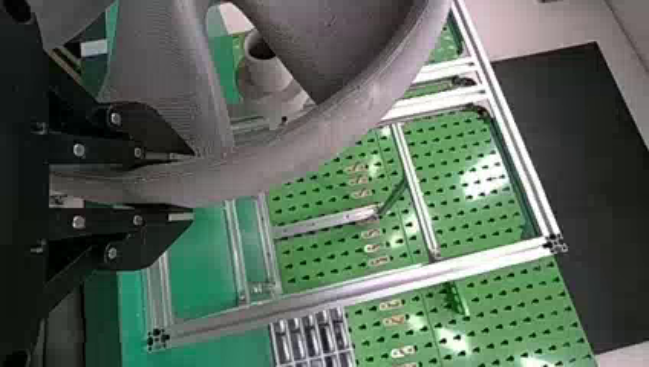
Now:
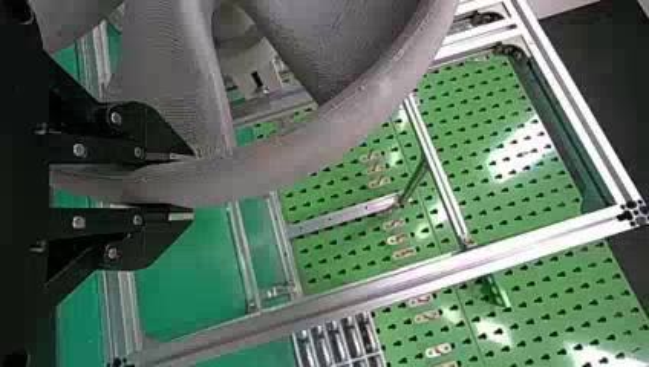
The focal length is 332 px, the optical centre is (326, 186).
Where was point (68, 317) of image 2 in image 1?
[125, 292]
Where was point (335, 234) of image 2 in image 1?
[317, 239]
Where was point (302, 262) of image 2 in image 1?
[284, 262]
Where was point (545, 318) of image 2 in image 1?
[498, 328]
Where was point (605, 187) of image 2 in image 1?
[535, 220]
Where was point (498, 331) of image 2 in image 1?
[456, 337]
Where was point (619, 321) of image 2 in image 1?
[560, 334]
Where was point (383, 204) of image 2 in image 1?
[363, 214]
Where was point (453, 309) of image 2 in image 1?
[419, 315]
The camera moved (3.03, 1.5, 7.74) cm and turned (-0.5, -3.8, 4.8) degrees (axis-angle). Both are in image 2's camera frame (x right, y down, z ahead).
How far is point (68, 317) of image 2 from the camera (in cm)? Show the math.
In image 1: (125, 292)
Lens distortion: small
With the camera's turn undone = (125, 292) rotated by (0.5, 3.8, -4.8) degrees = (163, 300)
Disparity in x = 163 − 68 = 95 px
Pixels from centre = 163 − 326 = -163 px
Depth = (focal length × move right − pixels from centre × move ahead) ÷ disparity = (332 × 3.03 − (-163) × 7.74) ÷ 95 = (1005.96 − (-1261.62)) ÷ 95 = 2267.58 ÷ 95 = 23.9 cm
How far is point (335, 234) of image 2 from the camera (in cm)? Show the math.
In image 1: (317, 239)
Lens distortion: small
With the camera's turn undone = (317, 239) rotated by (0.5, 3.8, -4.8) degrees = (343, 236)
Disparity in x = 343 − 335 = 8 px, too small to triangulate
Depth ≈ 110.5 cm
